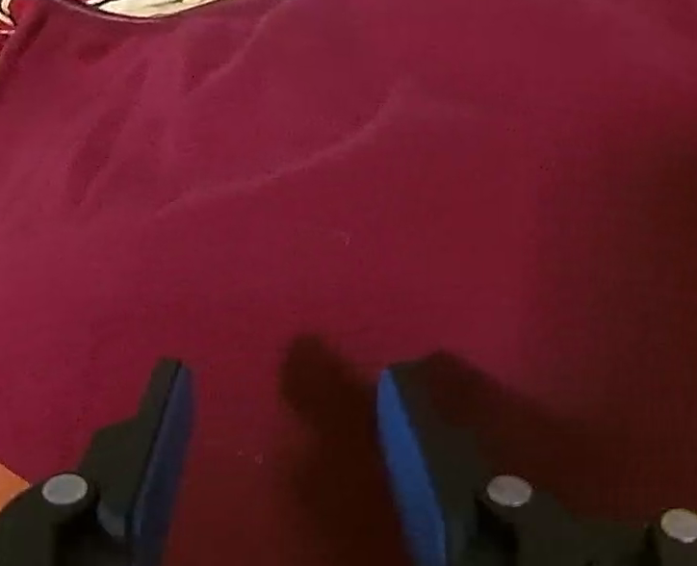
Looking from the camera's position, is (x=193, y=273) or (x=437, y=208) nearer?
(x=437, y=208)

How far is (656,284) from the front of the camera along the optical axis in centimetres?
12.8

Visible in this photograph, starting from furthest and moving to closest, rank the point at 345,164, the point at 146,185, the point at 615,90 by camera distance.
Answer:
the point at 146,185
the point at 345,164
the point at 615,90

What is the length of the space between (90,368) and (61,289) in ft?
0.122

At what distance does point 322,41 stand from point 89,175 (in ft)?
0.367

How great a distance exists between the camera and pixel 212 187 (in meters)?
0.193

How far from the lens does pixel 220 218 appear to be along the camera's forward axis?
0.183 metres

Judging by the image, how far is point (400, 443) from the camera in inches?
4.08

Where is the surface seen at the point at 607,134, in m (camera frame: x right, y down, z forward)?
(0.071, -0.038, 0.146)

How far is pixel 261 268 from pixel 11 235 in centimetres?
13.5

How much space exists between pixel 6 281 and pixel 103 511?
178mm

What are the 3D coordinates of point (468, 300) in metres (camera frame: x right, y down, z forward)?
(0.030, 0.005, 0.145)

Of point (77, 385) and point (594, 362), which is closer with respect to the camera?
point (594, 362)

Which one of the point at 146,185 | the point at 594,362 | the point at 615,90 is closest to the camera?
the point at 594,362

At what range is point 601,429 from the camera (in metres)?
0.122

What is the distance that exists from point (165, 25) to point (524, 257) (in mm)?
229

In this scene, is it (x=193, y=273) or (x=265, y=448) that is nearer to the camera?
(x=265, y=448)

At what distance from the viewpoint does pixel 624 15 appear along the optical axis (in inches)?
6.27

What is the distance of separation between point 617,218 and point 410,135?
65 millimetres

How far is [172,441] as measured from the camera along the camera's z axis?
0.100 meters

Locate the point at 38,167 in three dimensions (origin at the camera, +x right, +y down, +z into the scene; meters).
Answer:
(-0.144, -0.053, 0.246)

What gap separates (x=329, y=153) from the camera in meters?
0.178

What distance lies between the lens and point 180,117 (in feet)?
0.729
